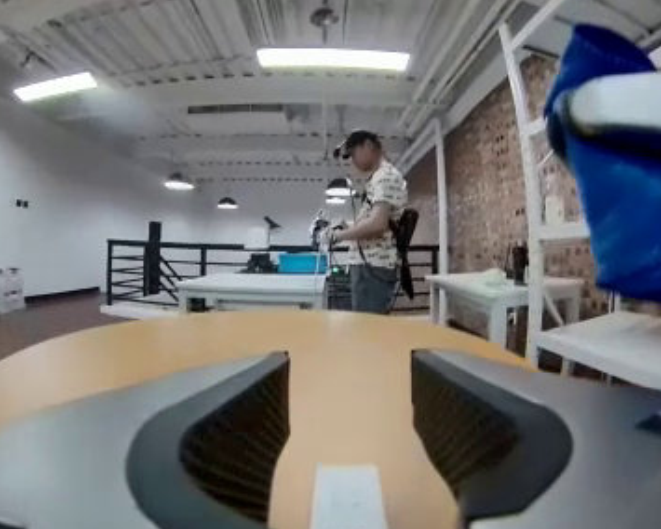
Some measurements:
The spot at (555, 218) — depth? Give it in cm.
90.0
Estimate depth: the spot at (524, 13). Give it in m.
1.310
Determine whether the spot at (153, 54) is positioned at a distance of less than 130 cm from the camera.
Nope.
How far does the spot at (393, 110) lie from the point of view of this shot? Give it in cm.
304.8
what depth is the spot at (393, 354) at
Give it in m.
0.623
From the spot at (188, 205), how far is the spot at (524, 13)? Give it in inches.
194.0
